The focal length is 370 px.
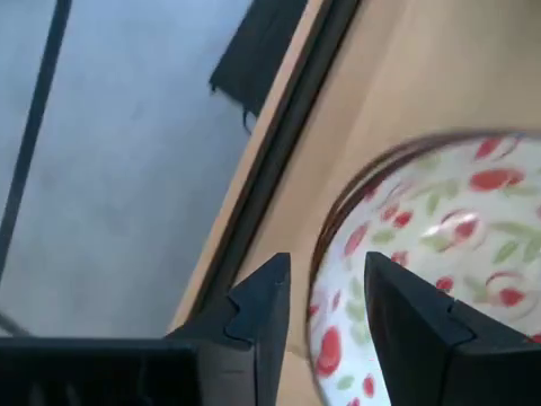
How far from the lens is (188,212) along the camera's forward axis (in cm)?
125.9

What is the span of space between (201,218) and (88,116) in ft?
1.907

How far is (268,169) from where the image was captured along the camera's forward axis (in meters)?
0.276

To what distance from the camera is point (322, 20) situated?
24.6 cm

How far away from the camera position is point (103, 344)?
0.119 feet

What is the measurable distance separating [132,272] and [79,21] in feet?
3.015

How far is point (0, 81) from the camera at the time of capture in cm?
151.6

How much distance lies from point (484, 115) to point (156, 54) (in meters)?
1.235

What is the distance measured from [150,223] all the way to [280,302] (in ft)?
4.302

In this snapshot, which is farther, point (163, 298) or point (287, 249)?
point (163, 298)

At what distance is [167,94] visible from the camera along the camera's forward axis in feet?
4.087

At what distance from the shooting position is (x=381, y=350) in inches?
3.42

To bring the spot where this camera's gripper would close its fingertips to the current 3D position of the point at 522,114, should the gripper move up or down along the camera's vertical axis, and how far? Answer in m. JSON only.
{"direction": "up", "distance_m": 0.073}

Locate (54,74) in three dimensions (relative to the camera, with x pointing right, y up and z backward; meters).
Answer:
(-0.804, 0.478, -1.412)

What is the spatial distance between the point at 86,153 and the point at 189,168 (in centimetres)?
44.7

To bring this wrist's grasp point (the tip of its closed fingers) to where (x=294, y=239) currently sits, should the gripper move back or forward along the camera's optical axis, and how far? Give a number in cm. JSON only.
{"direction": "forward", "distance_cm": 17.2}

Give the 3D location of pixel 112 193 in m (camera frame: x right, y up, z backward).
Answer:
(-0.575, 0.034, -1.367)

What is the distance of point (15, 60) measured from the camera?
1.474m

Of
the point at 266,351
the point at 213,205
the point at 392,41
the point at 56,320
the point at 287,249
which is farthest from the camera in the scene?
the point at 56,320

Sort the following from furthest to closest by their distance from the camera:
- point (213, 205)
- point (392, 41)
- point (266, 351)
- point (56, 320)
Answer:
point (56, 320) > point (213, 205) > point (392, 41) > point (266, 351)

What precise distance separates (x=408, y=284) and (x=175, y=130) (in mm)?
1246

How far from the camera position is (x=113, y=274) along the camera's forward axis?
140.1 centimetres

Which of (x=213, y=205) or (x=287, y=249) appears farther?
(x=213, y=205)

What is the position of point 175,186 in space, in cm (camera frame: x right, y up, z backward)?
(-32.2, 5.5, -126.7)

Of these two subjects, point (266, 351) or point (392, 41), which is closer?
point (266, 351)

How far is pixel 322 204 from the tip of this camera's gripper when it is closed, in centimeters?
16.3

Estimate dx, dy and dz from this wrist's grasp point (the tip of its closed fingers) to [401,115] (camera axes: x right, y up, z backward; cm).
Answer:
(6.6, 7.6, -11.8)
